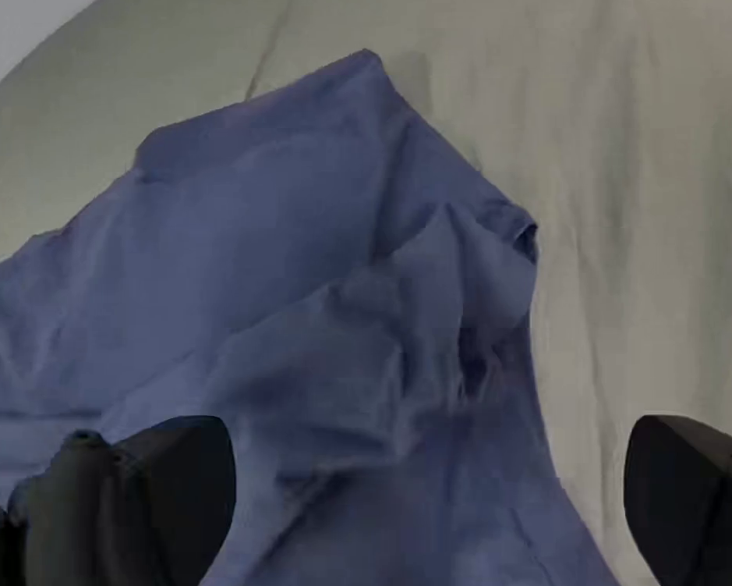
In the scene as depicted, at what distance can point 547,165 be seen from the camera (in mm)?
214

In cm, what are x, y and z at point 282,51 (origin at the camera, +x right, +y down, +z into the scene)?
(-7.5, -19.8, 33.0)

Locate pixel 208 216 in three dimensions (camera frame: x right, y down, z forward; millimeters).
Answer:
(-96, -44, 256)

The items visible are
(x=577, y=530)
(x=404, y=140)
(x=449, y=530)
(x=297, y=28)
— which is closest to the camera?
(x=577, y=530)

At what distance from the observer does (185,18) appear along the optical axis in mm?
437

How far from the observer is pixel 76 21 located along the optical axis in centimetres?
66.8

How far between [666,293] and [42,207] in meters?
0.53

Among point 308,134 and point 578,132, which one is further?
point 308,134

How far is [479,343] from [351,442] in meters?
0.07

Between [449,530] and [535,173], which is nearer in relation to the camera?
[449,530]

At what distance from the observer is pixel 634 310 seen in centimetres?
17.4

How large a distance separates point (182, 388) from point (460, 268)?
176mm

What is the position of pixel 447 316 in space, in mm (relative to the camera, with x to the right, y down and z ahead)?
(35, 10, 188)

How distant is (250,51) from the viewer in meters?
0.35

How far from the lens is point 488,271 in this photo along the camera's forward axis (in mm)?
191

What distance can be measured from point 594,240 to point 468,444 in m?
0.11

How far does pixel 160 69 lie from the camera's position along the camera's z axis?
0.40 metres

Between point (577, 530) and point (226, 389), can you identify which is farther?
point (226, 389)

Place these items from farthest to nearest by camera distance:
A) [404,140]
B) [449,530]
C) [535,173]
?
[404,140]
[535,173]
[449,530]

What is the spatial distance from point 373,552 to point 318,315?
114mm

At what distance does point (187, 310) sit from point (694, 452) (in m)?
0.25

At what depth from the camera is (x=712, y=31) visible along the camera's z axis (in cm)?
20.6

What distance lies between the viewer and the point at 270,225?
0.24 m
